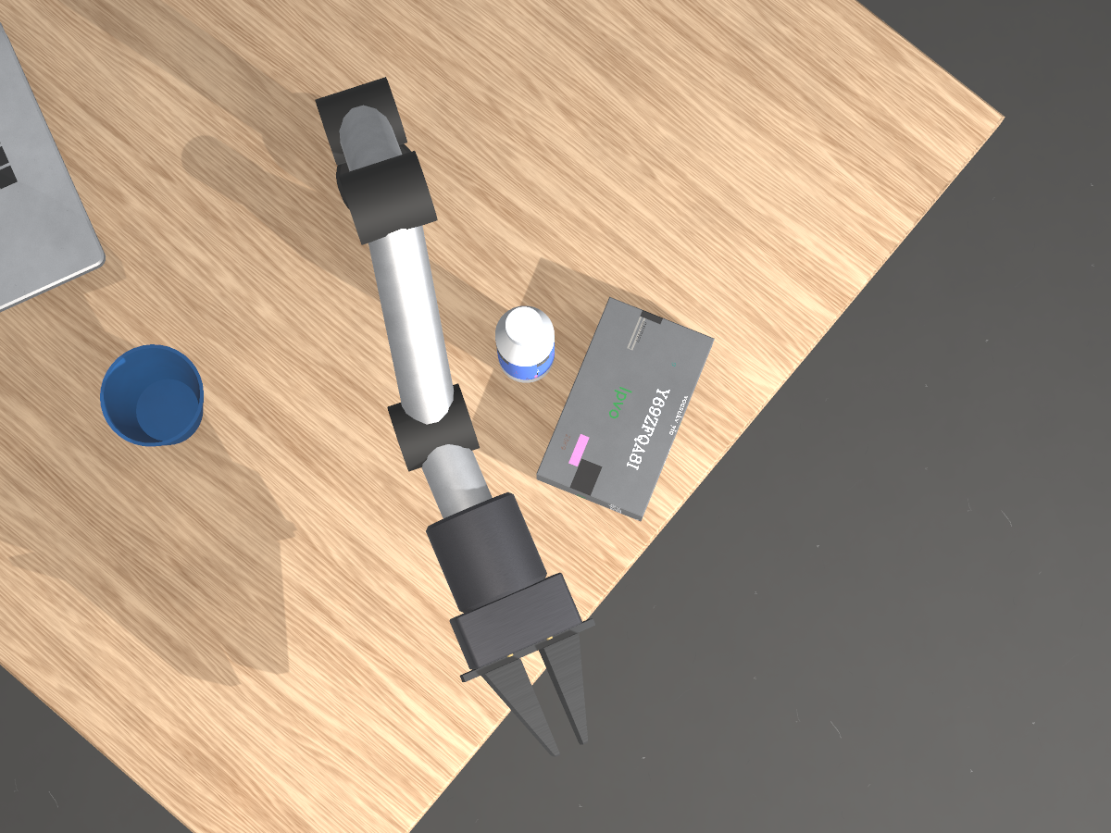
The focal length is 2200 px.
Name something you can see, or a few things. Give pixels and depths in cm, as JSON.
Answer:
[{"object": "box", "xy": [625, 409], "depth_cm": 185.9}]

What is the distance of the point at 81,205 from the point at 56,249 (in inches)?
1.76

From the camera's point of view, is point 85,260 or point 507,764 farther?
point 507,764

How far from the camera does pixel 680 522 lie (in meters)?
2.562

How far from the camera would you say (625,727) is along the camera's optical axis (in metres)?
2.524

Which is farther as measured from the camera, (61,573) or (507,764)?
(507,764)

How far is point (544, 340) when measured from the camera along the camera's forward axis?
1.801 meters

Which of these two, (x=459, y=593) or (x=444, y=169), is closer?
(x=459, y=593)

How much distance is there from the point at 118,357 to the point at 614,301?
16.47 inches

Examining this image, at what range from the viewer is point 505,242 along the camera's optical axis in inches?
75.60

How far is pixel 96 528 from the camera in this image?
6.170 feet

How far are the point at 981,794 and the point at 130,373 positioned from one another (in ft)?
3.830

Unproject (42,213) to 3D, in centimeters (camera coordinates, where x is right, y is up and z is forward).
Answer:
(-44.6, 17.6, 191.3)

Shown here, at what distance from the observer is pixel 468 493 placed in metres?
1.710

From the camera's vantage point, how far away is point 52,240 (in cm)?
190.9

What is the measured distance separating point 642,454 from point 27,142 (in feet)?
1.978

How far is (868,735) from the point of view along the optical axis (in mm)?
2522

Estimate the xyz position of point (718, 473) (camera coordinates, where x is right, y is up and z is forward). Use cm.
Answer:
(19.1, -6.6, 257.1)
